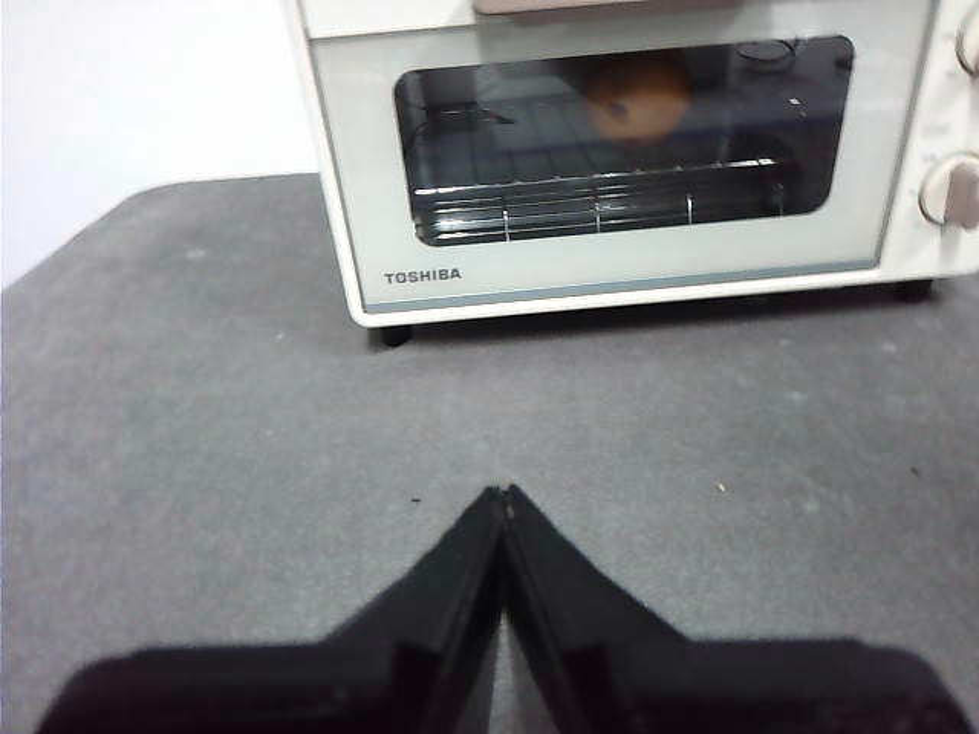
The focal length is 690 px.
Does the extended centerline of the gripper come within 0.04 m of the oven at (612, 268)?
Nope.
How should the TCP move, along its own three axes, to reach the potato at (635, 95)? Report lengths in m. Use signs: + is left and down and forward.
-0.064, -0.077, +0.258
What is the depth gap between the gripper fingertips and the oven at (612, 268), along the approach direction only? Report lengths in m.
0.275
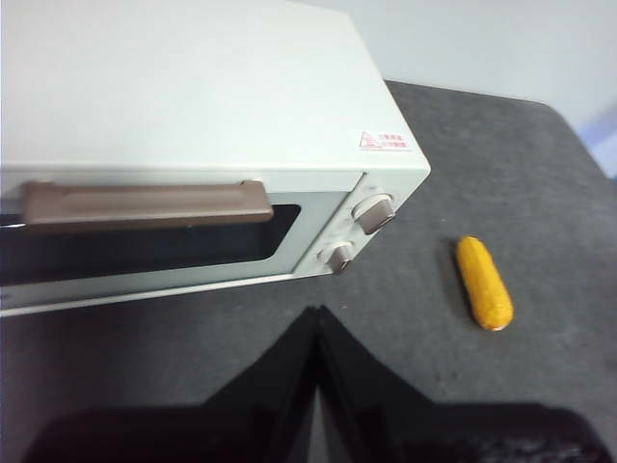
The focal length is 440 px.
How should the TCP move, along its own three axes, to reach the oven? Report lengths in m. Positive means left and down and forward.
+0.078, -0.027, +0.170
